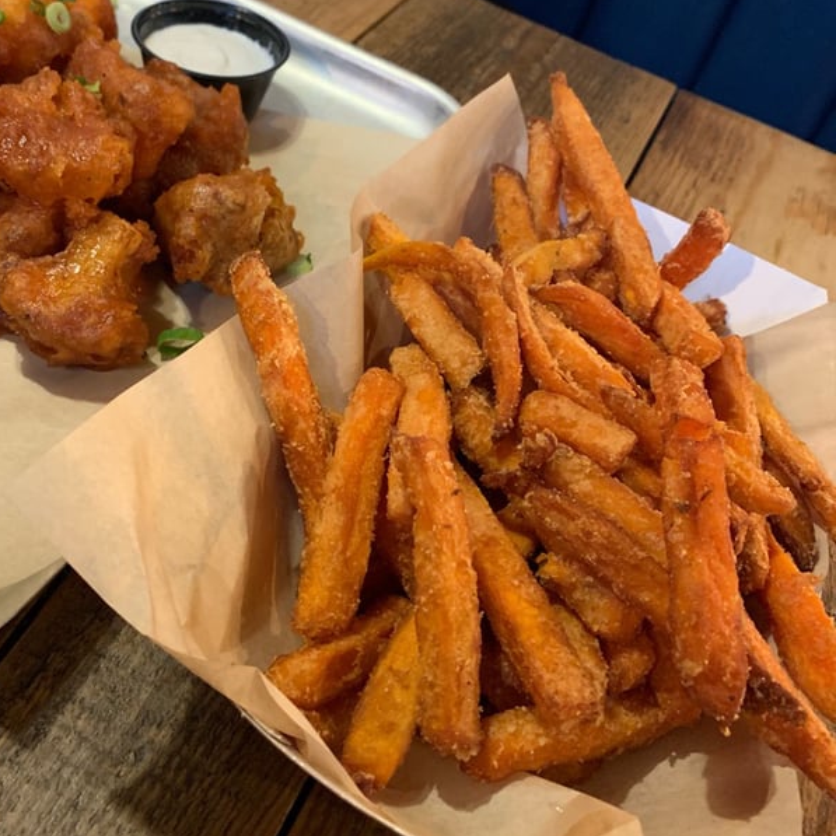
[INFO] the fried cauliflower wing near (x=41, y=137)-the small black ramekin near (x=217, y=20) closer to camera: The fried cauliflower wing.
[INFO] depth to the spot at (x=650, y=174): 622 mm.
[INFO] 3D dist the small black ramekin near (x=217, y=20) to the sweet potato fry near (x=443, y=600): 300 mm.
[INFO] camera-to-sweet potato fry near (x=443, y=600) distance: 353 mm.
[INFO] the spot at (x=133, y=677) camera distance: 393 mm.
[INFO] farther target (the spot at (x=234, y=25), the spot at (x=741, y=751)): The spot at (x=234, y=25).
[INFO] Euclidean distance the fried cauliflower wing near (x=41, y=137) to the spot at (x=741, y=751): 282 mm.
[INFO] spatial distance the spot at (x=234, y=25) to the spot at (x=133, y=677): 285 mm.
